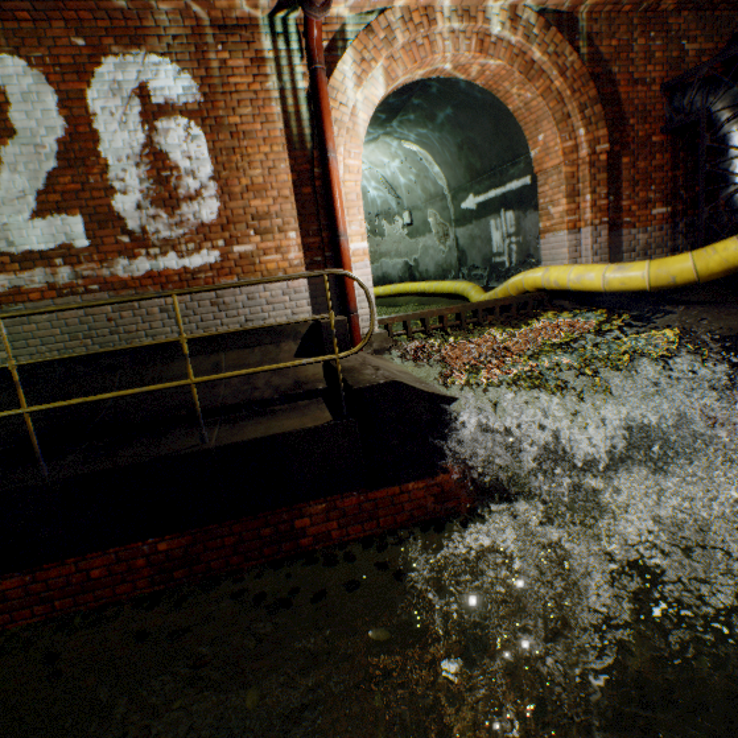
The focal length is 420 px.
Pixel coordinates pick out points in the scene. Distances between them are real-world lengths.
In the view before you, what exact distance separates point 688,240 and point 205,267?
303 inches

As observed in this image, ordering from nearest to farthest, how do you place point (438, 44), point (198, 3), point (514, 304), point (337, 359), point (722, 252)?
1. point (337, 359)
2. point (198, 3)
3. point (722, 252)
4. point (438, 44)
5. point (514, 304)

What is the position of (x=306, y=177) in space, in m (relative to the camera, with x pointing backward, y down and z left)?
(-5.46, -2.54, 0.82)

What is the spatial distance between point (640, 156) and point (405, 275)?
27.4ft

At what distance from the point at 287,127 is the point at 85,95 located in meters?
2.32

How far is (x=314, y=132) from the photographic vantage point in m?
5.24

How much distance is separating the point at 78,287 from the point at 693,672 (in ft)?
29.9

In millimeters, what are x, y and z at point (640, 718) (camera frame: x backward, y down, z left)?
(-5290, 4137, -3224)

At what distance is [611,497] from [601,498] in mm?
144

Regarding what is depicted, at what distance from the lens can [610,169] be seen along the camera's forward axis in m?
6.51

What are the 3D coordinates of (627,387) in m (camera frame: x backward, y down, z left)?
(-4.99, 0.20, -3.00)

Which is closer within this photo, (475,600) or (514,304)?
(475,600)

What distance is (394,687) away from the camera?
4.57 meters

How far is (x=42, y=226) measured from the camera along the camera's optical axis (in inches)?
191

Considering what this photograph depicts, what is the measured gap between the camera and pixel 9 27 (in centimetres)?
440

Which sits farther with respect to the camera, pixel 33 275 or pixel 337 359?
pixel 33 275

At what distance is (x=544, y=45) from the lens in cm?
575

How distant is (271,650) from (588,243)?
22.3 feet

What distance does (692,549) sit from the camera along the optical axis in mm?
5248

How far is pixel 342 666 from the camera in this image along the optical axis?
4.37m

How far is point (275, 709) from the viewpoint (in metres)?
4.27

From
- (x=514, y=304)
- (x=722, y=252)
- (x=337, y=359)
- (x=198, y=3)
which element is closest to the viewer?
(x=337, y=359)

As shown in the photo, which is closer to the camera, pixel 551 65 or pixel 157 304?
pixel 157 304
